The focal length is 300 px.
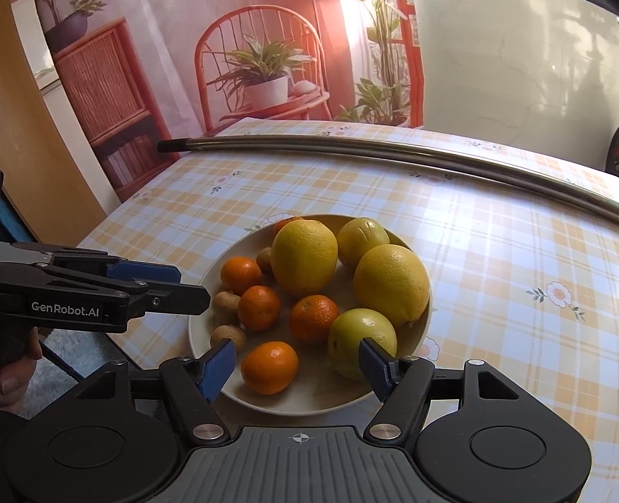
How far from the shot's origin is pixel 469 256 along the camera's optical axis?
0.262 meters

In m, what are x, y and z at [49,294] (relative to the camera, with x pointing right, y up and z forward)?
(-0.114, -0.016, 0.094)

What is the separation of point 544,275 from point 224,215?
1.254 ft

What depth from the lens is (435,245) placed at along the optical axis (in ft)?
0.924

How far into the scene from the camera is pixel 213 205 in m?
0.408

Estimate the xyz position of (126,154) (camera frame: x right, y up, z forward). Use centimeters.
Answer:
(-48.4, 27.0, 67.0)

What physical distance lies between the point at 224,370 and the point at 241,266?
149mm

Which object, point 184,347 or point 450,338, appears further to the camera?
point 184,347

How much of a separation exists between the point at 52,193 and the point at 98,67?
0.624m

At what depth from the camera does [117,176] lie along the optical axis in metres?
0.687

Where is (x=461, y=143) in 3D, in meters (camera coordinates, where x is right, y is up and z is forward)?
(0.258, 0.187, 0.444)

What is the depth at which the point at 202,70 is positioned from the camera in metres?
0.672

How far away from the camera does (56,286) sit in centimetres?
9.9

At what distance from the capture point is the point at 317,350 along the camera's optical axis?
214 millimetres

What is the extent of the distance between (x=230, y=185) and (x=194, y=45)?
514 mm

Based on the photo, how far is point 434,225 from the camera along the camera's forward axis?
0.303 meters

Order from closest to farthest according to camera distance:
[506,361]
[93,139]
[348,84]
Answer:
[506,361], [93,139], [348,84]

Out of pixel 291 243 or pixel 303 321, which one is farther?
pixel 291 243

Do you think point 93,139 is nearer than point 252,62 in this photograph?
Yes

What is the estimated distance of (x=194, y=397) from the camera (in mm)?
63

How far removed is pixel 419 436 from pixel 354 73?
1.099 meters

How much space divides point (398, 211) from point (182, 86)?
0.681 m

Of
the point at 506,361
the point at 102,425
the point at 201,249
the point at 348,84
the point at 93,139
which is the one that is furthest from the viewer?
the point at 348,84
